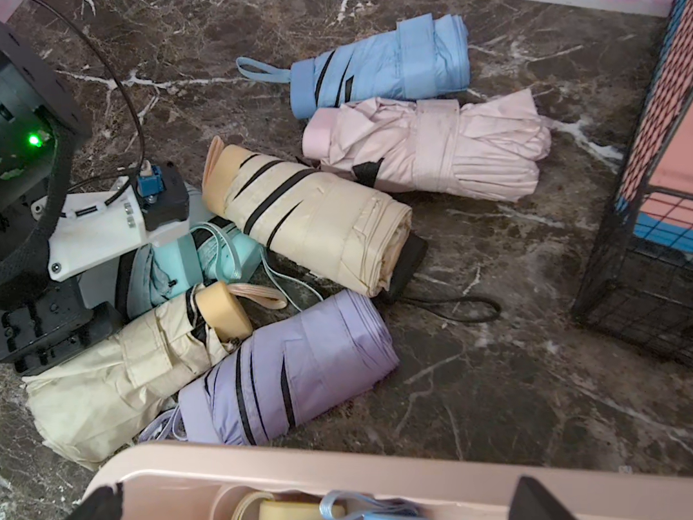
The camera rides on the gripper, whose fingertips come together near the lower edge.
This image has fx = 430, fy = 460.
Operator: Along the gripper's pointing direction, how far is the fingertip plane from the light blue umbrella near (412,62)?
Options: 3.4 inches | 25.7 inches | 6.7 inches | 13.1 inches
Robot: 13.1 inches
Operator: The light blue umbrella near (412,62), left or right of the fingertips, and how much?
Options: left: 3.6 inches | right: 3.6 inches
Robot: right: 3.6 inches
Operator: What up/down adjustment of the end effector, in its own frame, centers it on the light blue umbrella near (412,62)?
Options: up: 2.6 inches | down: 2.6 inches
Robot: up: 2.6 inches
